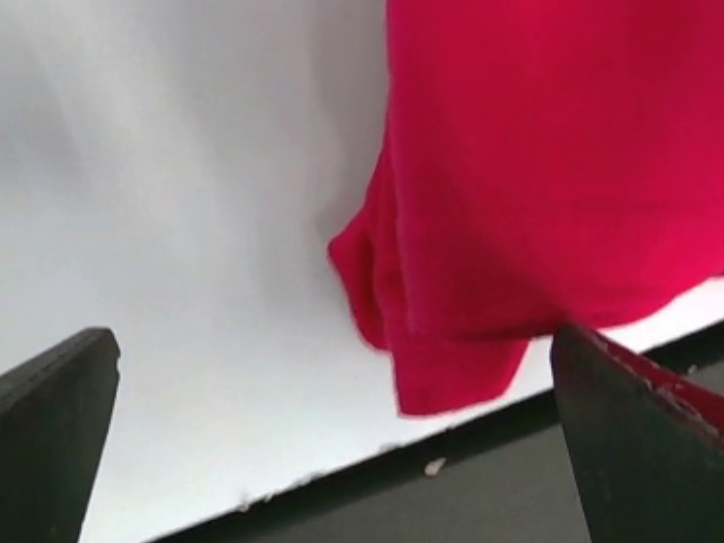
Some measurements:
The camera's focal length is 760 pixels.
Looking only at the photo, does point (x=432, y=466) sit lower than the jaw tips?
Yes.
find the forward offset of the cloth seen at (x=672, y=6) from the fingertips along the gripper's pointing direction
5.2 cm.
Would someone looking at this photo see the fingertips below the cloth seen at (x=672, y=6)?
Yes.
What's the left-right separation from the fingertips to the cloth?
Right by 6.8 cm.
